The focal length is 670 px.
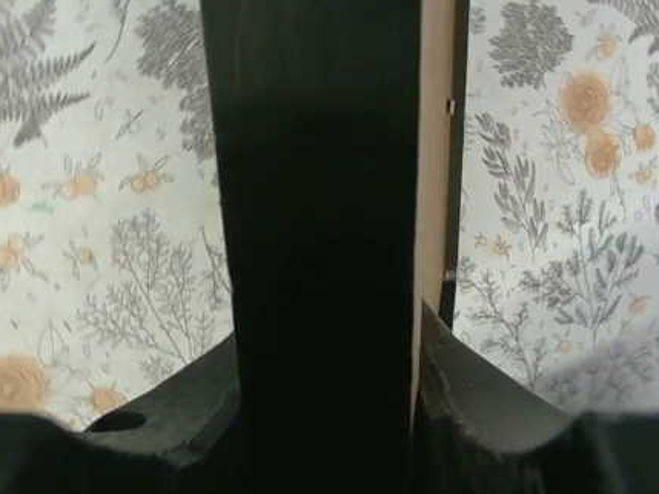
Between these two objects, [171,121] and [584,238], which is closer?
[171,121]

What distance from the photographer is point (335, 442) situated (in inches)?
3.46

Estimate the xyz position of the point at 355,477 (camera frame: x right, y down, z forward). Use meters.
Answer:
(0.004, 0.031, 0.090)

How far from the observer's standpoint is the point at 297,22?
6.5cm

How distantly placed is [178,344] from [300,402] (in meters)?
0.340

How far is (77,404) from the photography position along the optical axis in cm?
40.3

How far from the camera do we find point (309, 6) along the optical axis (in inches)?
2.53

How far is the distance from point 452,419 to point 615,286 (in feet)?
1.509

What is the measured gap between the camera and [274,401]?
8.5cm

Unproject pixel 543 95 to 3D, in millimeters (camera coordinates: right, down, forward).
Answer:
(145, -103, 444)

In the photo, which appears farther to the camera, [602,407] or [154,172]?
[602,407]

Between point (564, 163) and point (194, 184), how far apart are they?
0.253 m

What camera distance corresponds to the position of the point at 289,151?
71 mm

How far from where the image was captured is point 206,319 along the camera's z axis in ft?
1.356

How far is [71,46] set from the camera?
362mm

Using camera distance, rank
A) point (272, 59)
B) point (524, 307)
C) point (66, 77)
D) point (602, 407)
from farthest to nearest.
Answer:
point (602, 407)
point (524, 307)
point (66, 77)
point (272, 59)

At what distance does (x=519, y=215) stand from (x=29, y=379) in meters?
0.328

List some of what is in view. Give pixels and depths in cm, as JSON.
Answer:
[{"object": "black strip", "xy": [303, 69], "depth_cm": 6.7}]
